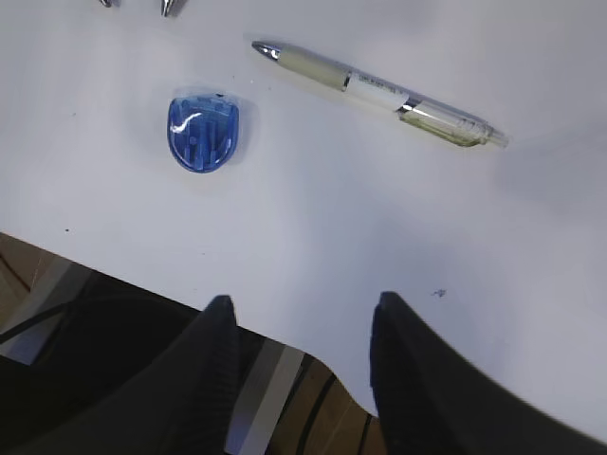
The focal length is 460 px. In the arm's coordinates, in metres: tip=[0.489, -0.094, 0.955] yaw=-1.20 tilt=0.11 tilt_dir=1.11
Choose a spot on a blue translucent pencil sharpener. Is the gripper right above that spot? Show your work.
Blue translucent pencil sharpener: at (203, 122)
Going straight down, the gripper lands at: (315, 160)
Error right in the picture ≈ -0.062 m
Error up in the picture ≈ 0.023 m
Picture right, in the arm's axes = (cos(yaw), sin(yaw)) = (cos(-1.20), sin(-1.20)) = (0.362, -0.932)
Picture up, in the arm's axes = (-sin(yaw), cos(yaw)) = (0.932, 0.362)
Move = error right × picture right + error up × picture up = -0.062 × (0.362, -0.932) + 0.023 × (0.932, 0.362) = (-0.001, 0.066) m
Goal = tip + move = (0.489, -0.094) + (-0.001, 0.066) = (0.488, -0.028) m
Distance to move = √((-0.001)² + 0.066²) = 0.066 m
Lined up (within 0.02 m)? 0.066 ≥ 0.02, so no
